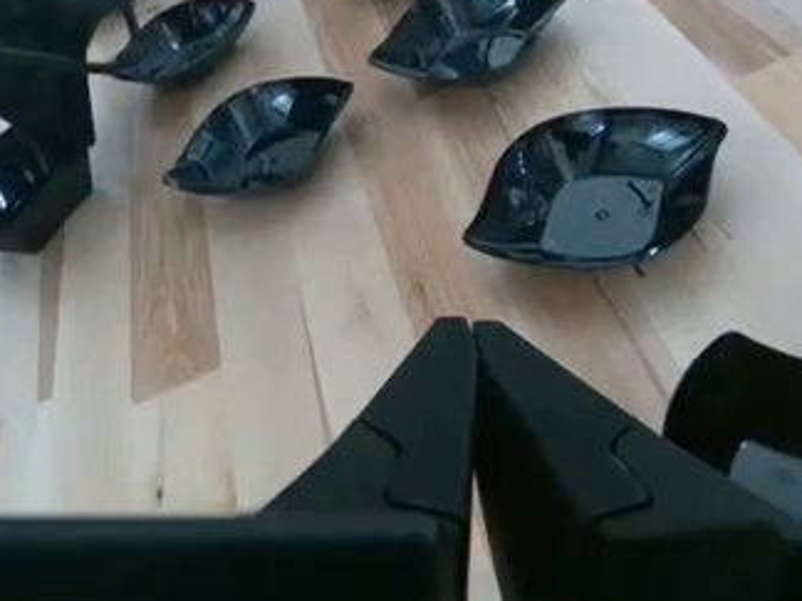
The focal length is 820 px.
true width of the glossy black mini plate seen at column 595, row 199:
3 in
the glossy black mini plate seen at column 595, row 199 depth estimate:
13 in
